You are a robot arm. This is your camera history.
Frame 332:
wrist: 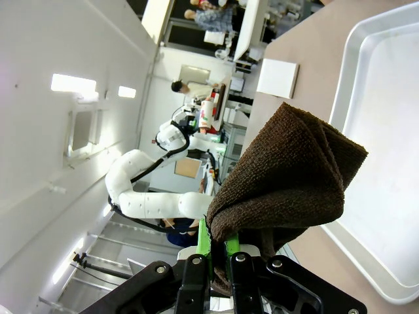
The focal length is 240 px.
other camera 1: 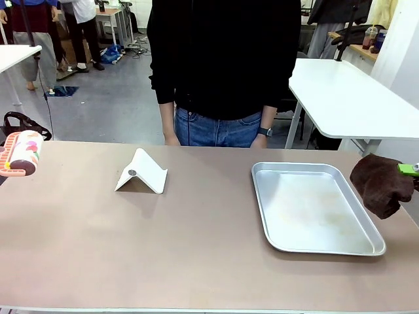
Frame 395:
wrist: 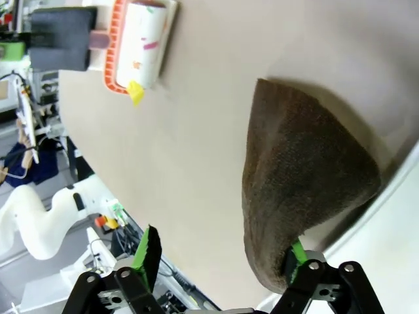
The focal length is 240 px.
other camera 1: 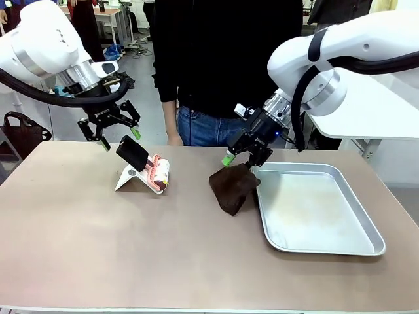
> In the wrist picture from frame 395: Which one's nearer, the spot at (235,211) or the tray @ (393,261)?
the tray @ (393,261)
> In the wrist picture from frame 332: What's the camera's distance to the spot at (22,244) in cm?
approximately 175cm
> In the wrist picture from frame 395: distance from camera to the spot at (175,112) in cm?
approximately 30cm
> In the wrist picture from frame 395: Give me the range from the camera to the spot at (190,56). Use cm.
approximately 26cm
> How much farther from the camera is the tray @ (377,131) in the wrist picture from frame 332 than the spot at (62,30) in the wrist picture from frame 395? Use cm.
7cm
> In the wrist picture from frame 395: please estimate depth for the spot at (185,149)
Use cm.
approximately 31cm
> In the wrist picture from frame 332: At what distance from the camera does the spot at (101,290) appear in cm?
approximately 278cm
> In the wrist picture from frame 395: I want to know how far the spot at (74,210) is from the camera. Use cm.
approximately 60cm
